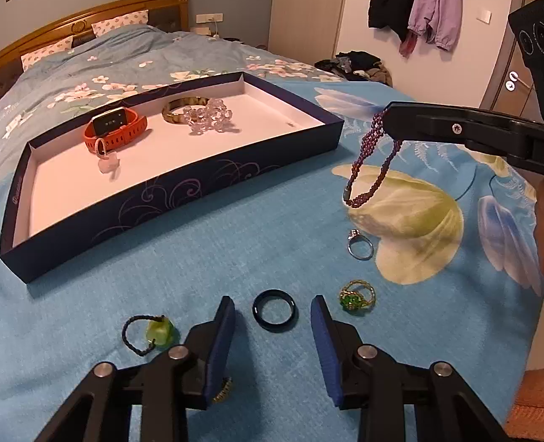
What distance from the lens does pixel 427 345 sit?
11.6 centimetres

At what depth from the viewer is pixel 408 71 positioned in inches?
50.83

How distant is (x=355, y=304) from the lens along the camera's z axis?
12.5 cm

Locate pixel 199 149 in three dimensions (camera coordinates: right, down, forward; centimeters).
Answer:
(-6.5, -6.5, 22.2)

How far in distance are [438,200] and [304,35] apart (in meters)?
2.290

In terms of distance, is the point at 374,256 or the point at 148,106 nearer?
the point at 374,256

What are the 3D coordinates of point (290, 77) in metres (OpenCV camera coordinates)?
(0.058, -0.446, 0.713)

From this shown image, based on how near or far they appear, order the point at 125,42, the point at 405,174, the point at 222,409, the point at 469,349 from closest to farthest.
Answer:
1. the point at 222,409
2. the point at 469,349
3. the point at 405,174
4. the point at 125,42

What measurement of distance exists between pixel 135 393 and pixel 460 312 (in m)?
0.184

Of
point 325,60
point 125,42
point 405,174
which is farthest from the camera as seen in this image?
point 325,60

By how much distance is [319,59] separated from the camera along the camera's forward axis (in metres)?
1.841

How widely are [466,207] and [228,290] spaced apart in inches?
9.24

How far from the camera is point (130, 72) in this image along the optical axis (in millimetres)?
729

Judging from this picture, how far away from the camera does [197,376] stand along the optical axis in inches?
2.63

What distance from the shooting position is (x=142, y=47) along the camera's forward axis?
1166 mm

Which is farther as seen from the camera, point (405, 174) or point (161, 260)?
point (405, 174)

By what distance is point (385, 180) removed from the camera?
0.218m

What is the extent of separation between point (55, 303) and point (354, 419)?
0.583 feet

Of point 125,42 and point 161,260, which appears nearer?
point 161,260

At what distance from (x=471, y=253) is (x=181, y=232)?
225 mm

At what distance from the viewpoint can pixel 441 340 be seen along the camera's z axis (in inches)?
4.66

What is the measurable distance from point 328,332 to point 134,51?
5.517ft

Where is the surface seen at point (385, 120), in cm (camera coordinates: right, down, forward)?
(5.9, -5.3, 11.8)
